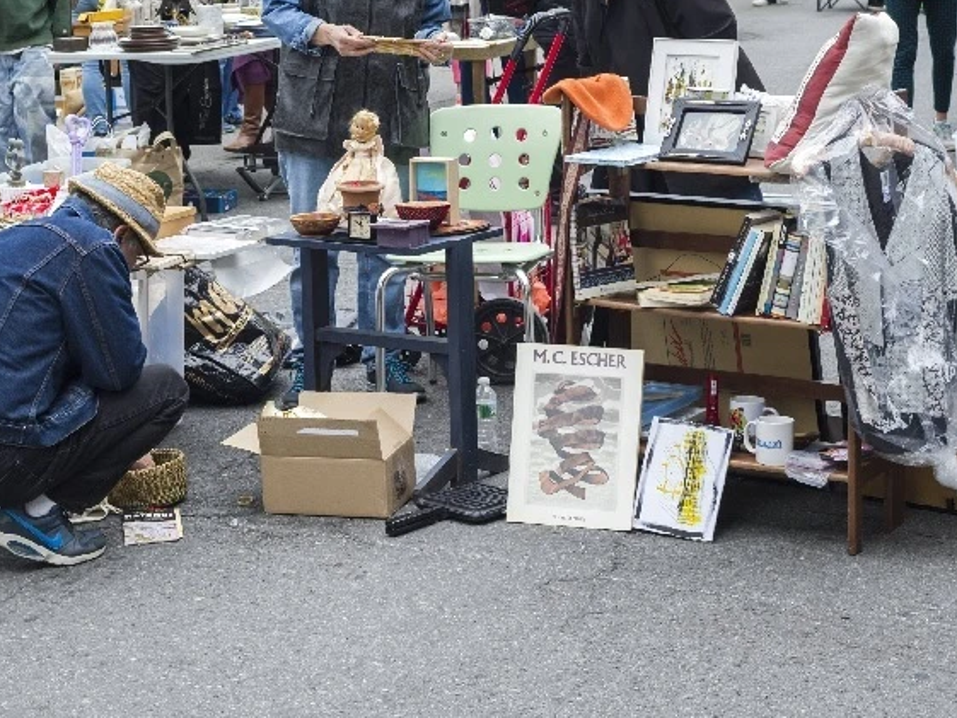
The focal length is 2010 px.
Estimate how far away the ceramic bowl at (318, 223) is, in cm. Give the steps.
Endpoints: (289, 221), (340, 221)
Real size: about 16.3 cm
Size in pixels = 340 - 289 = 51 px
Distance = focal length * real size / size in pixels = 2010 * 16.3 / 51 = 642.4 cm
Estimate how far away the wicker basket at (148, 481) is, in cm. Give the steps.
Endpoints: (108, 494), (186, 494)
Real size: about 24.2 cm
Size in pixels = 186 - 108 = 78 px
Distance = focal length * real size / size in pixels = 2010 * 24.2 / 78 = 623.6 cm
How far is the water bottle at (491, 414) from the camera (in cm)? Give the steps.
Endpoints: (487, 377), (491, 451)
Real size: about 26.2 cm
Size in pixels = sqrt((491 - 487)^2 + (451 - 377)^2) = 74 px
Distance = focal length * real size / size in pixels = 2010 * 26.2 / 74 = 711.6 cm
